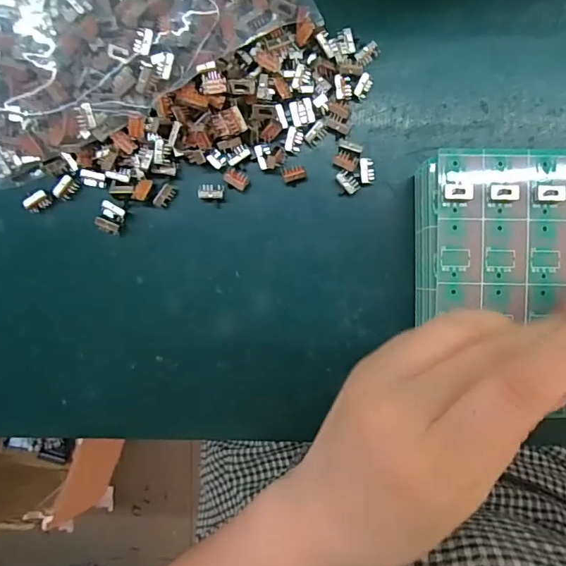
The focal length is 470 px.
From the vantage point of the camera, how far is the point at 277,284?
26.8 centimetres

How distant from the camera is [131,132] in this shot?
25.2 cm

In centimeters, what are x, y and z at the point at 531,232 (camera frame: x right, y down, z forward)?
(11.6, -2.4, 21.0)

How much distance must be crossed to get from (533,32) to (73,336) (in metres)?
0.304

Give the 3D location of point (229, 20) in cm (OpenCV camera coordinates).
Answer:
(-2.6, -13.2, 23.6)

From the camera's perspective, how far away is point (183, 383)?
27.4 cm

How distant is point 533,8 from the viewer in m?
0.240

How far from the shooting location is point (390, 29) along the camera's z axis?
24.8 centimetres

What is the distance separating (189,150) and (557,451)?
34.7 cm

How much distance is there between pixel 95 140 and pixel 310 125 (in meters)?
0.114

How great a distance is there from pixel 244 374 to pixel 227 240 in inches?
2.99

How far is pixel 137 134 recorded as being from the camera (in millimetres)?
253

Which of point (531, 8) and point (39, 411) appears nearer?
point (531, 8)

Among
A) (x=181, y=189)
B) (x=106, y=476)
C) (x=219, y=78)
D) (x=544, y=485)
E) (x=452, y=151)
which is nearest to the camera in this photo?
(x=452, y=151)

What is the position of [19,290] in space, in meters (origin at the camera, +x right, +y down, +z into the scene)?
(-0.143, 0.004, 0.276)

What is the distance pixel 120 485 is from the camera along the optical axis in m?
0.962

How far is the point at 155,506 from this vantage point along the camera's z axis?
40.80 inches

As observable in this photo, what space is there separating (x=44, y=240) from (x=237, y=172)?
11.1cm

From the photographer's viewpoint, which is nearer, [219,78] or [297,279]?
[219,78]

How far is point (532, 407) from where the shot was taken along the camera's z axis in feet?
0.420

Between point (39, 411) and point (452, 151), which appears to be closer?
point (452, 151)

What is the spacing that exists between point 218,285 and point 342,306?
0.231ft

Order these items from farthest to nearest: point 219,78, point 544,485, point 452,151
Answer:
point 544,485
point 219,78
point 452,151
